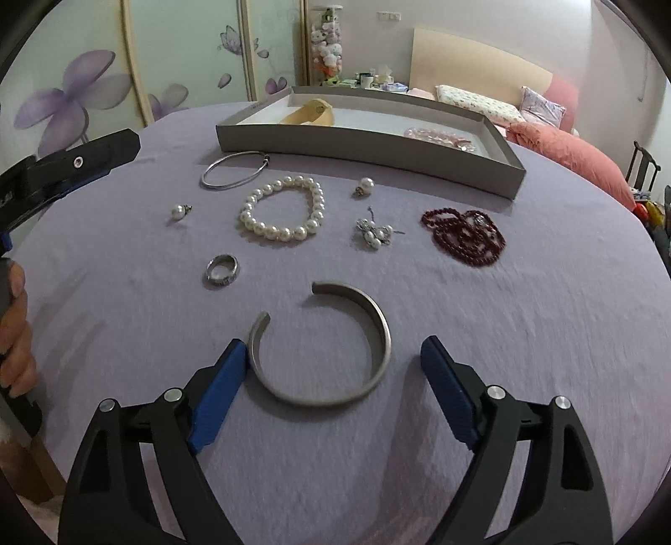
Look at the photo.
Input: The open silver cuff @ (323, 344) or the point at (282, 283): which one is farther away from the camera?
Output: The farther one is the point at (282, 283).
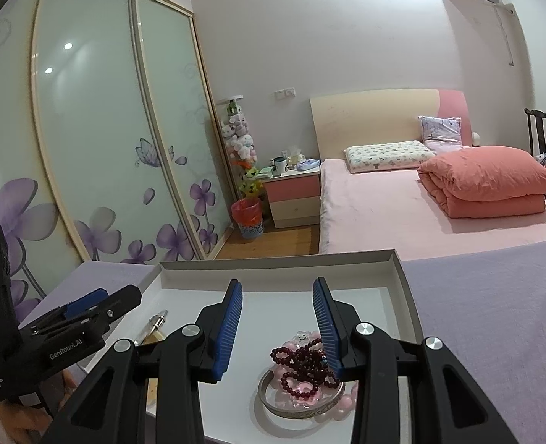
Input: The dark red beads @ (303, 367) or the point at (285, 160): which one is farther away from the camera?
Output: The farther one is the point at (285, 160).
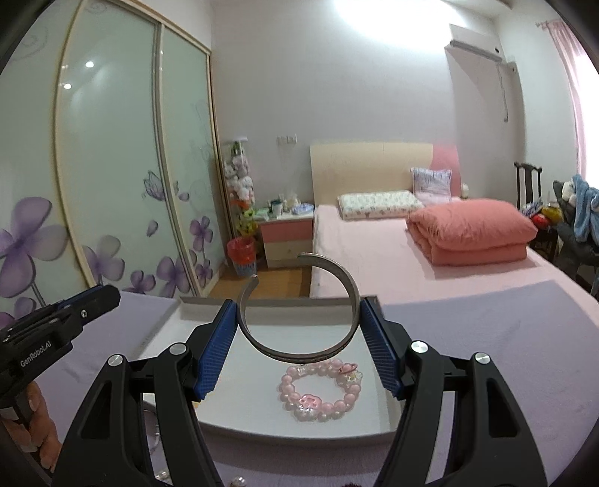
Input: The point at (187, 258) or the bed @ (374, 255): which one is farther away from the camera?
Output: The farther one is the point at (187, 258).
